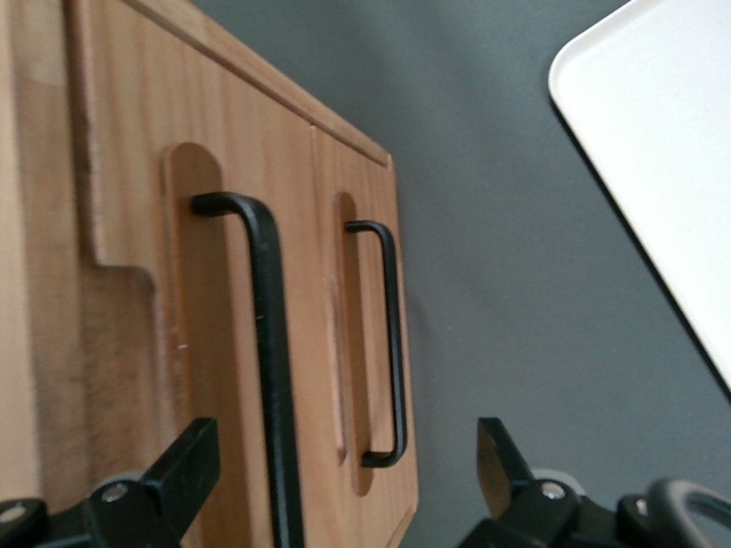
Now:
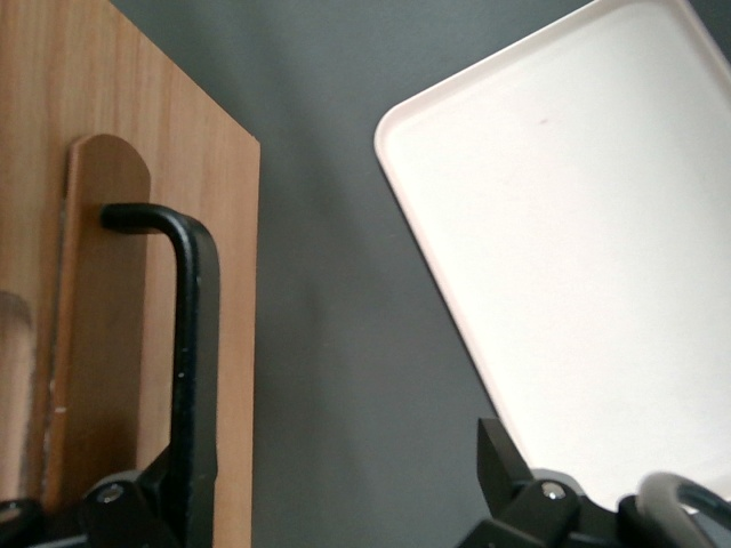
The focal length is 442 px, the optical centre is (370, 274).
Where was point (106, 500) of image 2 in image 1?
on the gripper
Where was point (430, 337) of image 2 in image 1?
[621, 284]
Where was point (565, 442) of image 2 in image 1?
out of view
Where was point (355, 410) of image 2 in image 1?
[542, 361]
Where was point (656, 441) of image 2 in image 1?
out of view
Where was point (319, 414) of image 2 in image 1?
[503, 367]
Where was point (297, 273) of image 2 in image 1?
[469, 229]
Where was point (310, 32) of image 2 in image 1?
out of view
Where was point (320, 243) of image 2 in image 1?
[491, 197]
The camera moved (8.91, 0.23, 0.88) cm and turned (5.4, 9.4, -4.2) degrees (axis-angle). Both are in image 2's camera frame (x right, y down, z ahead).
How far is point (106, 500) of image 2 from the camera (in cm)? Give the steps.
Match in image 1: it moves with the camera, so can't triangulate
Depth by eye ≈ 9.6 cm
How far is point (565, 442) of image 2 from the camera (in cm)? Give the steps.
Match in image 1: out of view, so can't triangulate
Depth by eye ≈ 33.5 cm
